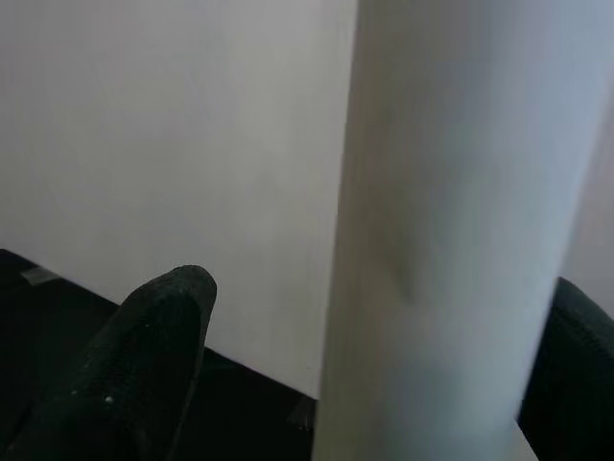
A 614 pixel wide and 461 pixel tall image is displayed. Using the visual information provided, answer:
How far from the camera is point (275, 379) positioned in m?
0.36

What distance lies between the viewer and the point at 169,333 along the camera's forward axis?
0.239 feet

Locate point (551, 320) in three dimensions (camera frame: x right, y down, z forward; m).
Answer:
(0.045, 0.017, 0.073)

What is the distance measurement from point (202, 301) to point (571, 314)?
74 millimetres

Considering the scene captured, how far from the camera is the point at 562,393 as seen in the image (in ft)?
0.22

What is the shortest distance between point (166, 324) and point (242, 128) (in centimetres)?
22.7

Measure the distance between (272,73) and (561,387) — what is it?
0.780 feet

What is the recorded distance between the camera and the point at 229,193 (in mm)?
305

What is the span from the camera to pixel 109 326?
7.0cm

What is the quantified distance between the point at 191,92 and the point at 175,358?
0.25 meters

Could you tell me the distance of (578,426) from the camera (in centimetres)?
6.5

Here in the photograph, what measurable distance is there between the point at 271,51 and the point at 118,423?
239 mm

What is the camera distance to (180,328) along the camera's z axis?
7.7 centimetres

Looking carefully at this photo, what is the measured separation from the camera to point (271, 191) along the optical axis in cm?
28.9

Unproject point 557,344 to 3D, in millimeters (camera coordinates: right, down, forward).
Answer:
(45, 20, 70)

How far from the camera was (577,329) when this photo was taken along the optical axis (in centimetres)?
6.9

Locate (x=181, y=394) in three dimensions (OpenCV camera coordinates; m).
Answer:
(-0.025, 0.032, 0.076)

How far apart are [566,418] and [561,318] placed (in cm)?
1.7
